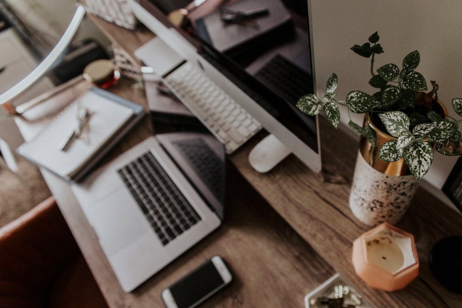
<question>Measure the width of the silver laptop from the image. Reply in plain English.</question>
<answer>0.332 m or so.</answer>
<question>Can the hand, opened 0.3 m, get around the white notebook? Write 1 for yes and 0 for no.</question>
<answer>1</answer>
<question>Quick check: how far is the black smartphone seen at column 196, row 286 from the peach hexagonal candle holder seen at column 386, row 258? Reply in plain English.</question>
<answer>About 0.368 m apart.</answer>
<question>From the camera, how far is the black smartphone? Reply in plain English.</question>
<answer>About 0.808 m from the camera.</answer>
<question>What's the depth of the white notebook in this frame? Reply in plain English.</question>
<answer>0.997 m or so.</answer>
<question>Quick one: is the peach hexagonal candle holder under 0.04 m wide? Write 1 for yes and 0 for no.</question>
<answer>0</answer>
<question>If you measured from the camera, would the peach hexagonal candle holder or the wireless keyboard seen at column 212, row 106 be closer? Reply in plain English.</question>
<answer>Pretty sure it's the peach hexagonal candle holder.</answer>
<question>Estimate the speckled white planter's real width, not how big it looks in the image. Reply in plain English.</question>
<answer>Around 0.088 m across.</answer>
